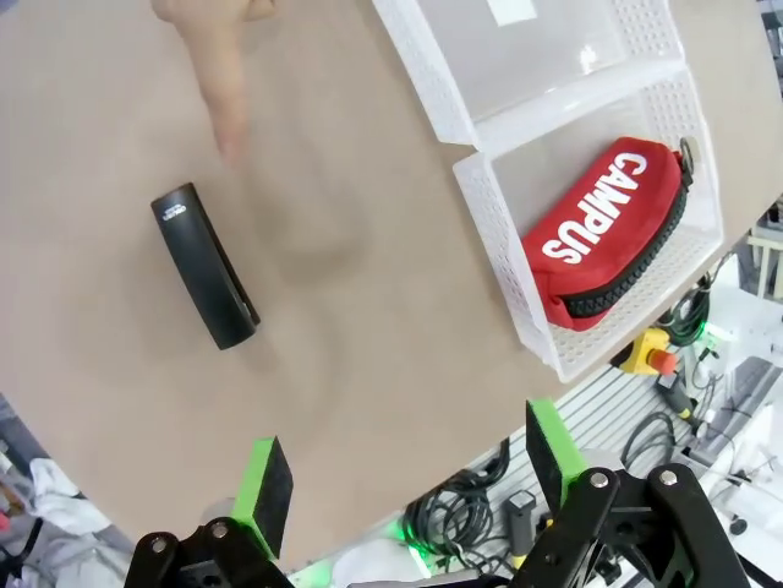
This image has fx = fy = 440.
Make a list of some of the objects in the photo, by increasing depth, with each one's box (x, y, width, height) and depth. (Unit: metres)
1. black stapler: [150, 183, 109, 166]; 0.267 m
2. red pencil case: [522, 137, 172, 194]; 0.362 m
3. white plastic basket: [374, 0, 349, 381]; 0.364 m

